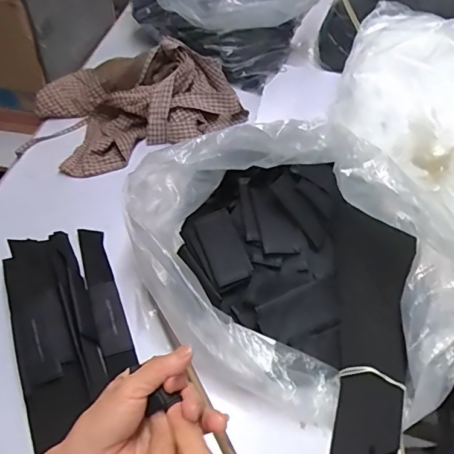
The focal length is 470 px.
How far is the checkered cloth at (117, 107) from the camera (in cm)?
83.9
